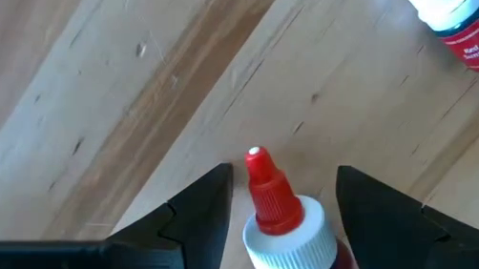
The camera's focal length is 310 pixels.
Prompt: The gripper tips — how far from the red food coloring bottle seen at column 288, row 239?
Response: The red food coloring bottle seen at column 288, row 239 is 2.2cm away.

